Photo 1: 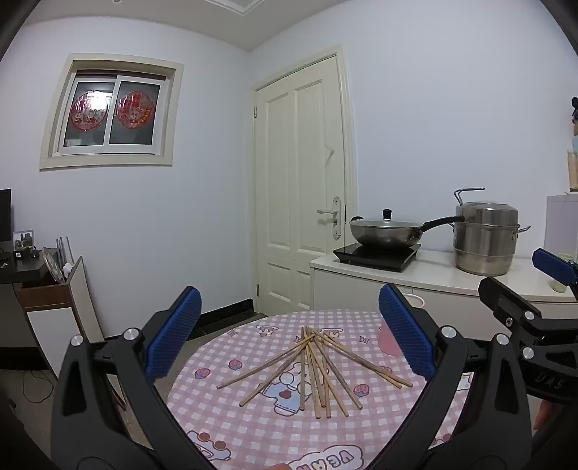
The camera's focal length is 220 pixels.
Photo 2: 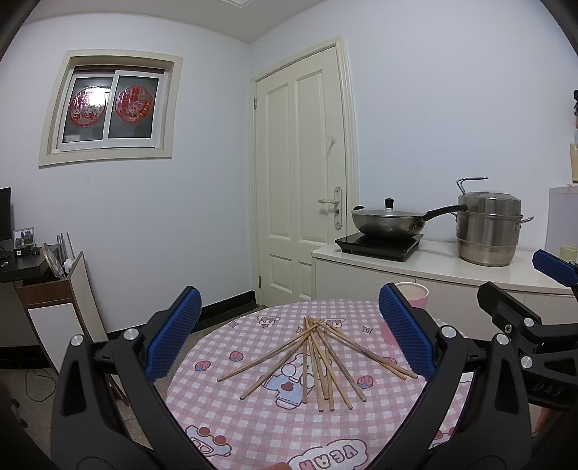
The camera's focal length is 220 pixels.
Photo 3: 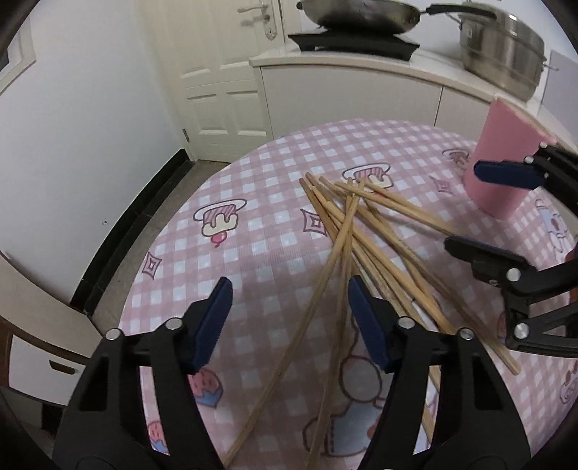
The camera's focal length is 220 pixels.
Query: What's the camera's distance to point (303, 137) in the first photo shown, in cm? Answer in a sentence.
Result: Point (303, 137) in the first photo shown sits about 145.1 centimetres away.
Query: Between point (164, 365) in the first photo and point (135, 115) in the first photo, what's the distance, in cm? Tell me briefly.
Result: Around 179.6 centimetres, point to point.
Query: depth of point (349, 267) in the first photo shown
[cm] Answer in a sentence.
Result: The camera is 76.5 centimetres from point (349, 267) in the first photo shown.
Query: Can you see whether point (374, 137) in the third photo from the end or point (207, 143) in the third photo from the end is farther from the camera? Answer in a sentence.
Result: It would be point (207, 143) in the third photo from the end.
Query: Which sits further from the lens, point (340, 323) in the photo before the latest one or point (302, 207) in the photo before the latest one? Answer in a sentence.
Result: Point (302, 207) in the photo before the latest one is further away.
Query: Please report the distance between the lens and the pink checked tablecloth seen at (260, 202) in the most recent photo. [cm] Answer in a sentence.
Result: The depth is 20.7 centimetres.
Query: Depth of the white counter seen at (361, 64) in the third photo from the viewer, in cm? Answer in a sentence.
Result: The depth is 32.5 centimetres.
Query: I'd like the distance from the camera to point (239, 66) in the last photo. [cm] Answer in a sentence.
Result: That's 86.5 centimetres.
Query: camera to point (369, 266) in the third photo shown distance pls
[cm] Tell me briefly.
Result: Approximately 15.1 centimetres.
